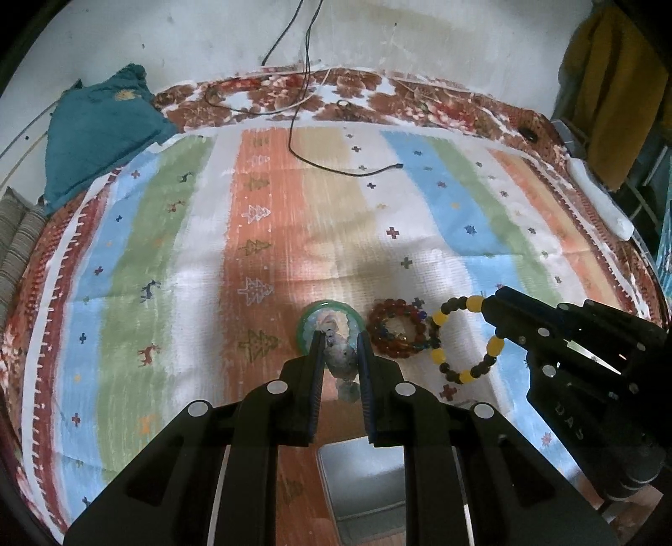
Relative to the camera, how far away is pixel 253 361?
0.782 ft

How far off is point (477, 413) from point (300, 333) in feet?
0.727

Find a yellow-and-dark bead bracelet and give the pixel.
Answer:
(466, 340)

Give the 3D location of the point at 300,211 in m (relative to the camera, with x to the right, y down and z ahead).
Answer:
(-0.058, -0.094, 0.362)

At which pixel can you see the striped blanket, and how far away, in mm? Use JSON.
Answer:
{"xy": [167, 261], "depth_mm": 283}

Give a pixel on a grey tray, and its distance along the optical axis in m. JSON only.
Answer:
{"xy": [360, 482], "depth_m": 0.184}

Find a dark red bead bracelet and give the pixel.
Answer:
[395, 330]

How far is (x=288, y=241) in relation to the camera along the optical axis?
1.083ft

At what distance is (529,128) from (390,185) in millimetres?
861

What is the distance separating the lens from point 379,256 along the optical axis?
330mm

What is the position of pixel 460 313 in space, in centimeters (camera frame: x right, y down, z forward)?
(15.1, 4.6, 29.7)

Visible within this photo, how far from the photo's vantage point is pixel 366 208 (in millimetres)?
381

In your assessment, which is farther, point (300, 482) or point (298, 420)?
point (300, 482)

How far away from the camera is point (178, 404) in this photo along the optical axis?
7.85 inches

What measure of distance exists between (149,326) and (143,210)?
0.227 m

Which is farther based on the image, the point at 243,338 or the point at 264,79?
the point at 264,79

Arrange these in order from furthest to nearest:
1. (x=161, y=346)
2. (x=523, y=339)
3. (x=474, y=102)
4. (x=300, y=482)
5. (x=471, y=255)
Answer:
(x=474, y=102) → (x=471, y=255) → (x=161, y=346) → (x=300, y=482) → (x=523, y=339)

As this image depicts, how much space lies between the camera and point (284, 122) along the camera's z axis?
0.511 metres

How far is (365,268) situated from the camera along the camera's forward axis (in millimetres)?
320

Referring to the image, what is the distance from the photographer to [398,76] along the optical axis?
681 millimetres

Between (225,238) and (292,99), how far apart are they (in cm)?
50.2
